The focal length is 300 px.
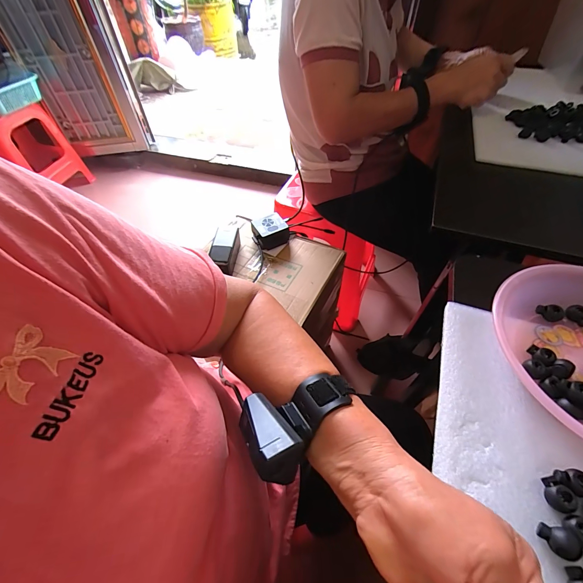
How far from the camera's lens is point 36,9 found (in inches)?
49.82

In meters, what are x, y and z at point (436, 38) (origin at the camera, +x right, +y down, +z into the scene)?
(0.470, -0.822, 0.980)

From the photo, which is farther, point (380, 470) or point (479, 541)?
point (380, 470)

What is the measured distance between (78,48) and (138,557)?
6.470 ft

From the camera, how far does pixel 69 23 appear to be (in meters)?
1.334

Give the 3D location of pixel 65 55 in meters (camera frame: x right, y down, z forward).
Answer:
(-1.041, -1.087, 1.390)

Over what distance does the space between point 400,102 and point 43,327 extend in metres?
0.649

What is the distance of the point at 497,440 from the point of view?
24.6 centimetres

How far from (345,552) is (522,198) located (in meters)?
0.757

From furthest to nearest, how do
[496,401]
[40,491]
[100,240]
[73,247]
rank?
[496,401] > [100,240] > [73,247] > [40,491]

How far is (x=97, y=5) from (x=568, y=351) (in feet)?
6.867

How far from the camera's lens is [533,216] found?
0.555m

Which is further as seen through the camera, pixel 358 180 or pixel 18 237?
pixel 358 180

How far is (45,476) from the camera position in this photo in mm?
145

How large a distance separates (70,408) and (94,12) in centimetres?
197.1

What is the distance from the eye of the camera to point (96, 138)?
1.687m

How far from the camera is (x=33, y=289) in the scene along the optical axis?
5.98 inches

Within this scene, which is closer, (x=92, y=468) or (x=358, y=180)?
(x=92, y=468)

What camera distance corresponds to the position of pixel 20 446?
140 mm

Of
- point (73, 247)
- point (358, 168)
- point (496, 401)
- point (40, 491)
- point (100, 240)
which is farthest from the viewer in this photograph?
point (358, 168)

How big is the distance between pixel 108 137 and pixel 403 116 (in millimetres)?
1742

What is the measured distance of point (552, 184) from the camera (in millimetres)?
510

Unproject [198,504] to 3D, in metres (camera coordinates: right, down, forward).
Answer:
(-0.060, 0.138, 0.195)
